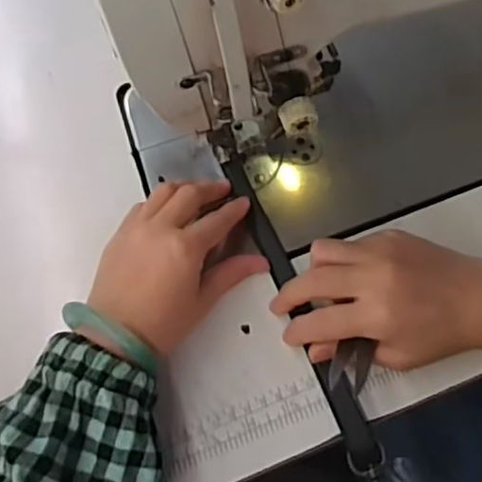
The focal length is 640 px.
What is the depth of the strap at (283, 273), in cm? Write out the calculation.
Endpoints: (228, 161), (372, 468)
Real span ≈ 22.3 cm
Apparent span = sqrt((372 - 228)^2 + (468 - 161)^2) = 339 px
Depth = focal length * real span / apparent span = 640 * 22.3 / 339 = 42.1 cm
